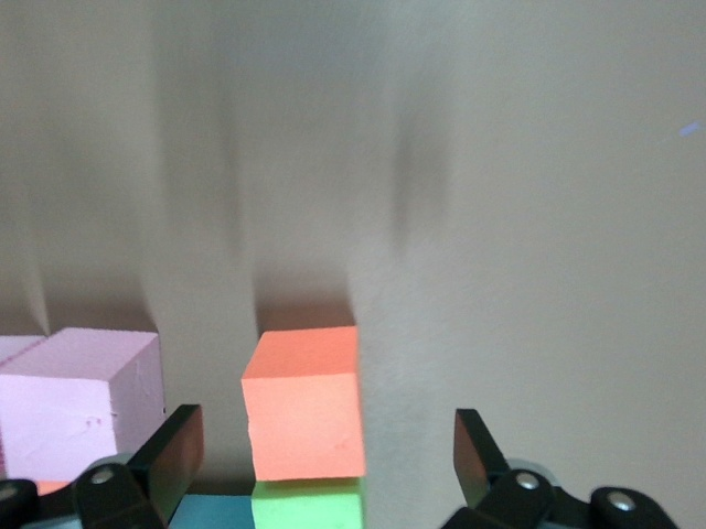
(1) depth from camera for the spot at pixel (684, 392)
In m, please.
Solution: About 0.281 m from the camera.
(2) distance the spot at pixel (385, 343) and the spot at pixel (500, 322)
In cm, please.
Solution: 7.3 cm or so.
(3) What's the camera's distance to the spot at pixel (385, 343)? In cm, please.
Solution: Somewhere near 27.3 cm.
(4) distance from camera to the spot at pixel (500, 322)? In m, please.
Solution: It's 0.269 m away.
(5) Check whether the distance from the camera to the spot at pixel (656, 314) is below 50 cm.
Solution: yes
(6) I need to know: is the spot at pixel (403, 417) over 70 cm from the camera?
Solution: no
